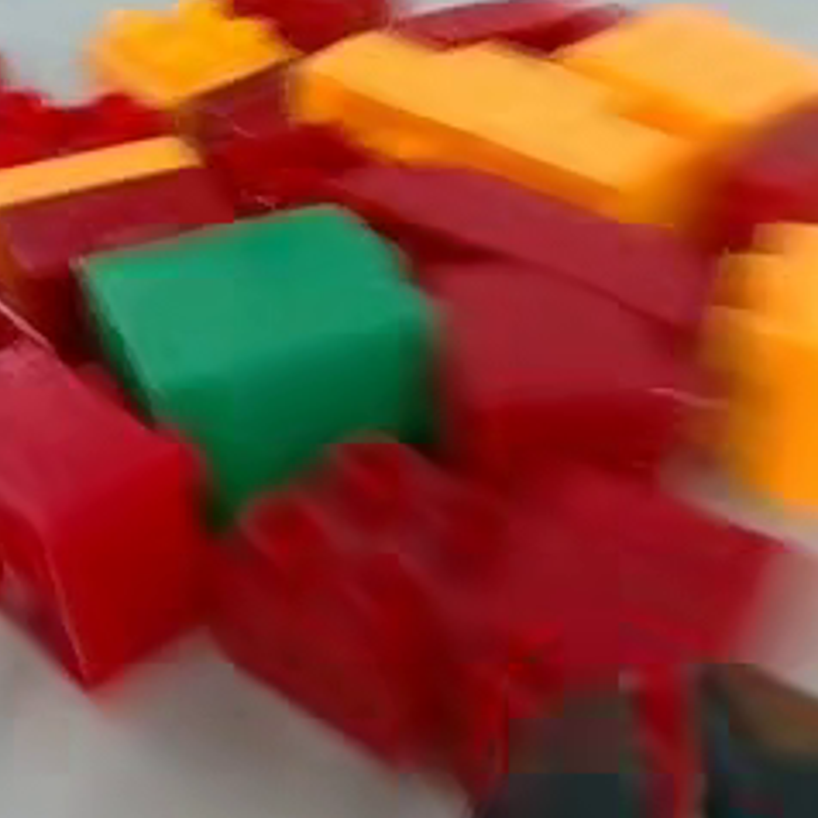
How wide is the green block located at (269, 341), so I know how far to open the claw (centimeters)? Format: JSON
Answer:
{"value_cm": 3.8}
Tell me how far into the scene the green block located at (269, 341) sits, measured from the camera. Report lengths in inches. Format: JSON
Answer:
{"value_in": 6.6}
